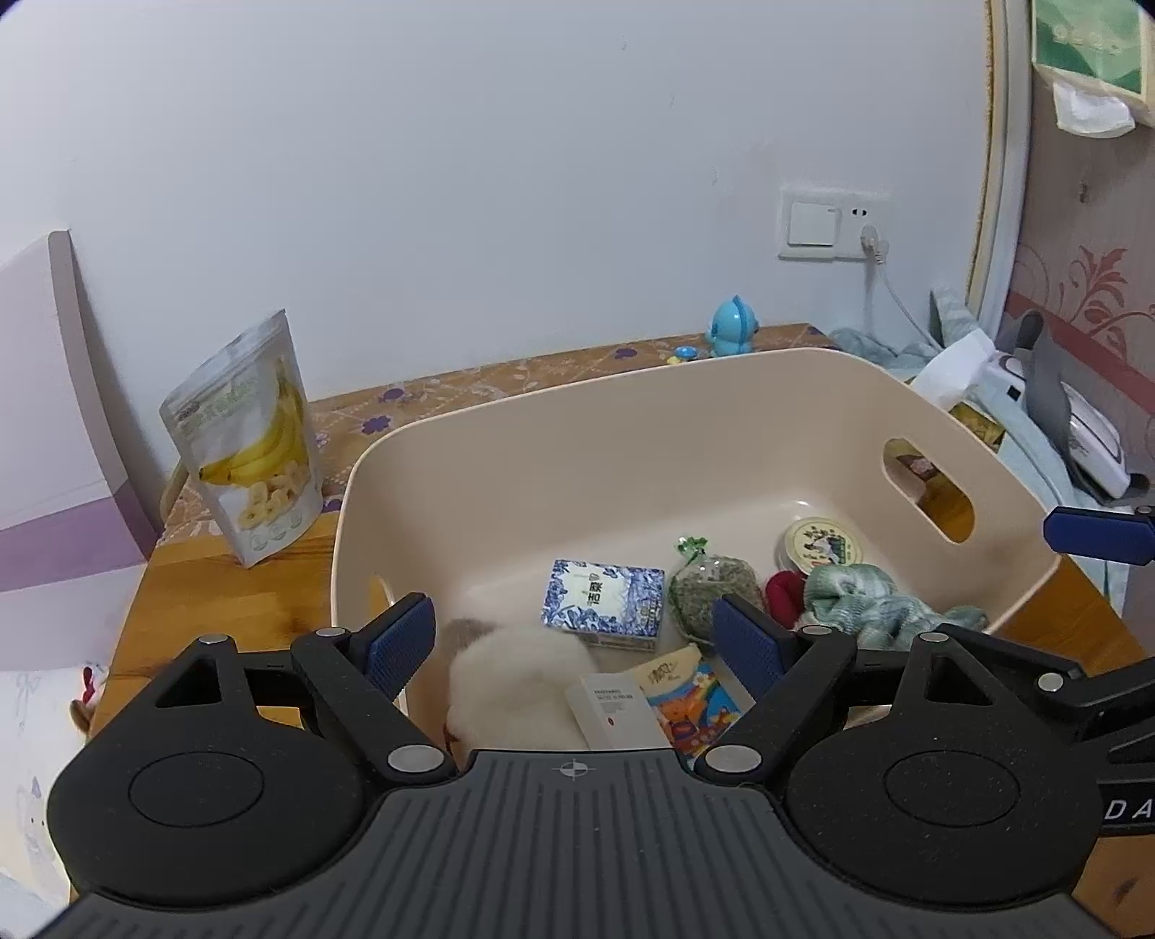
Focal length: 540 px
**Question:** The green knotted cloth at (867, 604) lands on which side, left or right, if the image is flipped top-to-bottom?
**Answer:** right

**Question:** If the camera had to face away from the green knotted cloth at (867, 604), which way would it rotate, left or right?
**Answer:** left

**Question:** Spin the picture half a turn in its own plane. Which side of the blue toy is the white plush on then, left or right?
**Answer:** right

